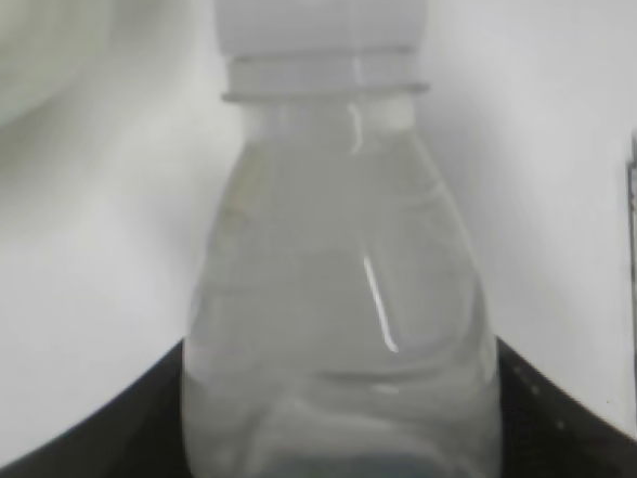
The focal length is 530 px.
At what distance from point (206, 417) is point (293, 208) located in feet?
0.341

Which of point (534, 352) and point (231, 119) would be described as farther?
point (534, 352)

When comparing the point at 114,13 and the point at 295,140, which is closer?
the point at 114,13

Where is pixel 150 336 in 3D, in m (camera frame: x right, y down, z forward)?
(-0.062, 0.036, 0.198)

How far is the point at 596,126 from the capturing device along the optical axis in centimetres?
19.4

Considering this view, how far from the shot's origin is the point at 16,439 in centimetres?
20.4

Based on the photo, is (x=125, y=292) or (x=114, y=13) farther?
(x=125, y=292)

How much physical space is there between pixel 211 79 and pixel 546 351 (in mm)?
166

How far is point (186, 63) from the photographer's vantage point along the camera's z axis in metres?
0.174

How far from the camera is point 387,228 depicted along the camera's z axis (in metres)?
0.205

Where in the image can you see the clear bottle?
[340, 302]

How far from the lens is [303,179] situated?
199 millimetres

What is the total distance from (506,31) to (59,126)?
0.501 ft

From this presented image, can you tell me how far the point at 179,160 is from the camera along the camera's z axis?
0.182 metres

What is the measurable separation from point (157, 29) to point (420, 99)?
0.295ft

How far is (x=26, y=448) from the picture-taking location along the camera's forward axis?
0.672 ft

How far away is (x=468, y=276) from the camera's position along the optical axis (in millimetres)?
205

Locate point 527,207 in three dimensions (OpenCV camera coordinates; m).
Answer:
(0.078, -0.012, 0.199)
